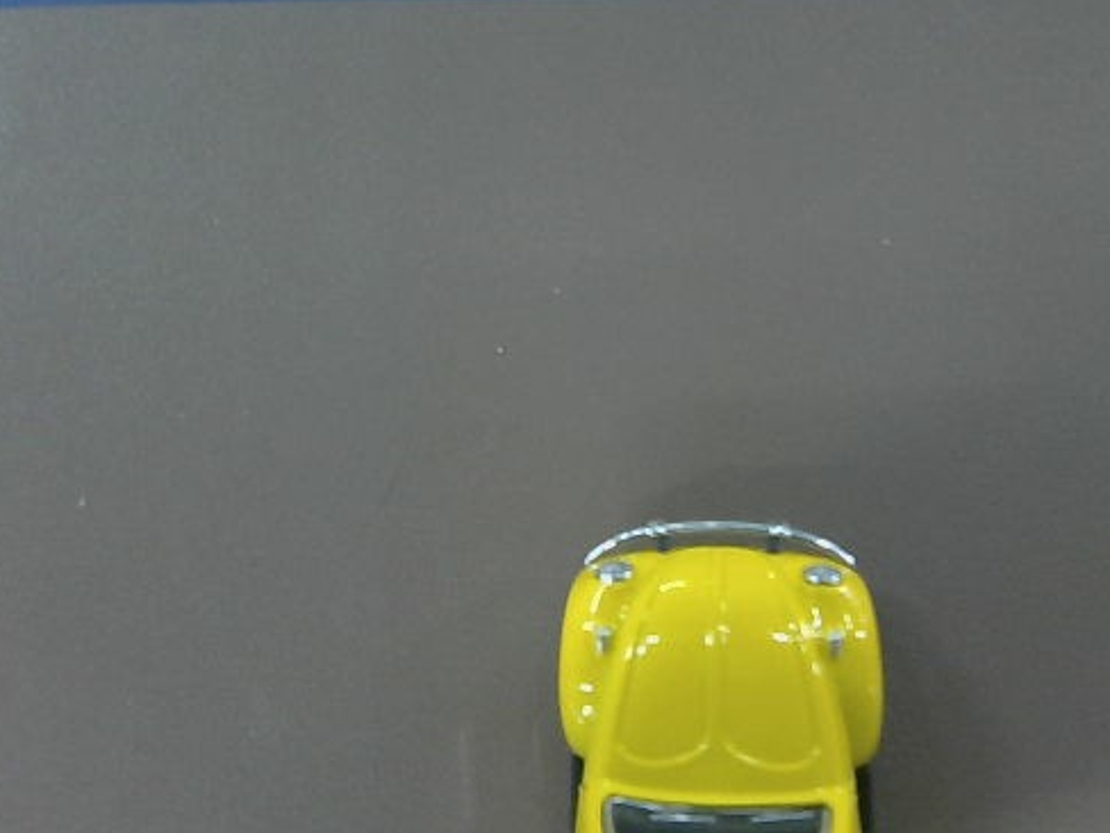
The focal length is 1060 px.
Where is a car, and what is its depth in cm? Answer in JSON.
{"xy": [717, 722], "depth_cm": 13.3}
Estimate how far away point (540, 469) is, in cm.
19.1
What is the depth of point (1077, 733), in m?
0.178
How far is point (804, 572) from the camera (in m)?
0.151
